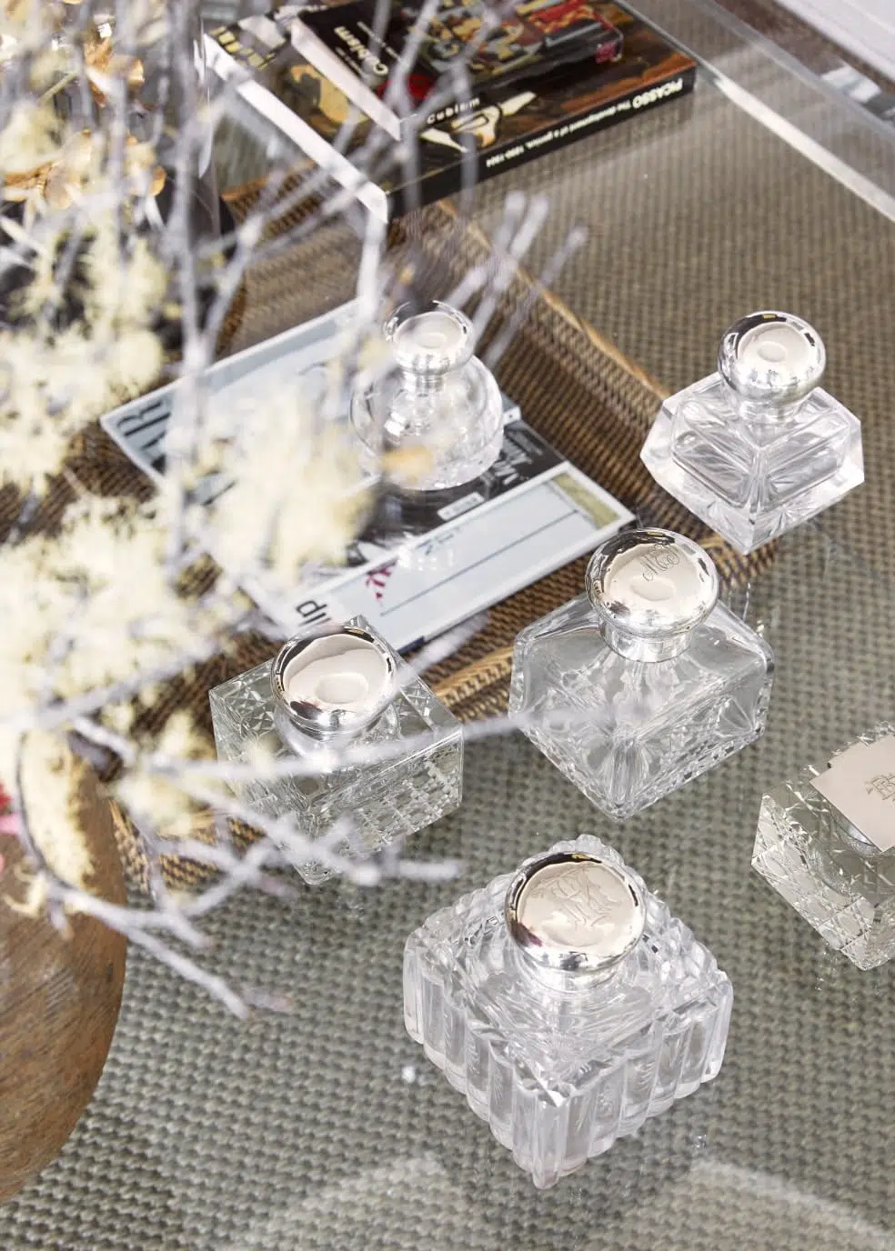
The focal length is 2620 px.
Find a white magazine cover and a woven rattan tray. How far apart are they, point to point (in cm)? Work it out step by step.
White magazine cover: pixel (442, 529), depth ≈ 133.5 cm
Woven rattan tray: pixel (526, 373), depth ≈ 142.5 cm
Gap in the image plane ≈ 9.9 cm
Depth gap = 142.5 - 133.5 = 9.0 cm
Straight-line distance = √(gap in the image plane² + depth gap²) = √(9.9² + 9.0²) = 13.4 cm
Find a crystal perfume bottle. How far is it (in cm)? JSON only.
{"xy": [565, 1005], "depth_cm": 109.5}
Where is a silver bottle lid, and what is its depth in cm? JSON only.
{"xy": [573, 912], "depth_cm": 106.9}
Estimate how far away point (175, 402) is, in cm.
140.7
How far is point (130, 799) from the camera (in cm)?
122.0
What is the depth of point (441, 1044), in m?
1.142
